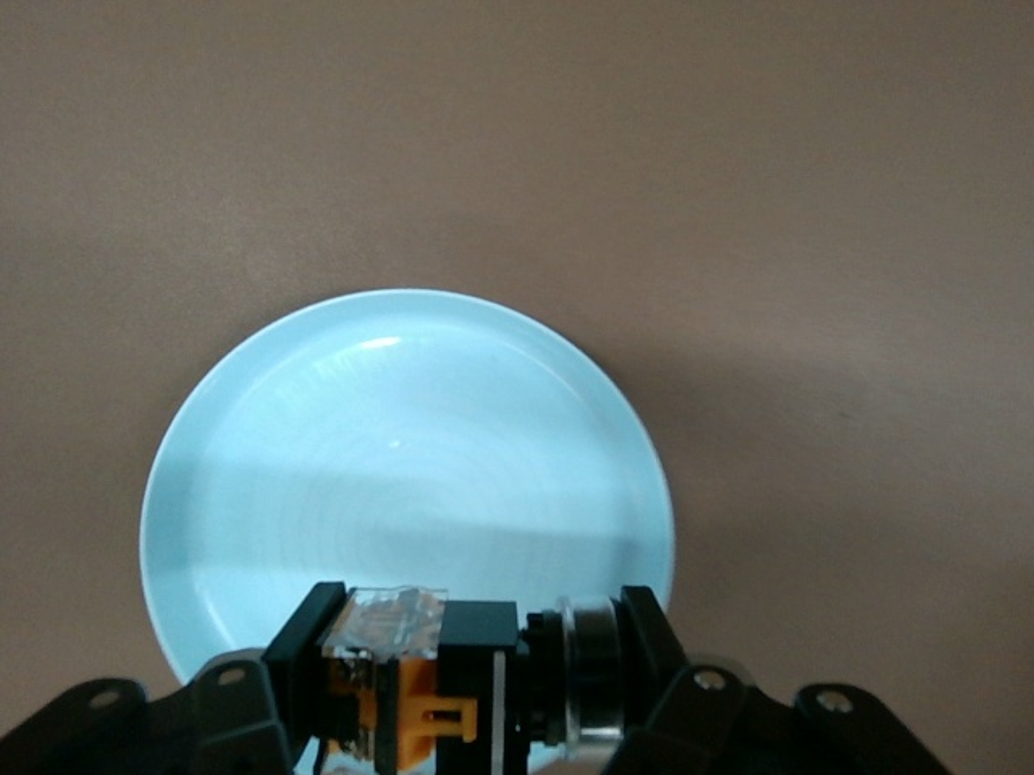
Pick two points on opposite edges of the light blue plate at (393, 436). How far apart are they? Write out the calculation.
True span ≈ 17.2 cm
Edge pixels: (143, 508), (642, 426)
Span in the image = √((642 - 143)² + (508 - 426)²) = 506 px
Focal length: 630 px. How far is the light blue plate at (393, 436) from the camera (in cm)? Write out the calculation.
Depth = focal length × true span / span in the image = 630 × 17.2 / 506 = 21.4 cm
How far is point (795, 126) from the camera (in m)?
0.228
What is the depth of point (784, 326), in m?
0.236
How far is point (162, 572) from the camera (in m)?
0.214
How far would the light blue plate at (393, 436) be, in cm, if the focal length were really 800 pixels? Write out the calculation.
Depth = focal length × true span / span in the image = 800 × 17.2 / 506 = 27.2 cm
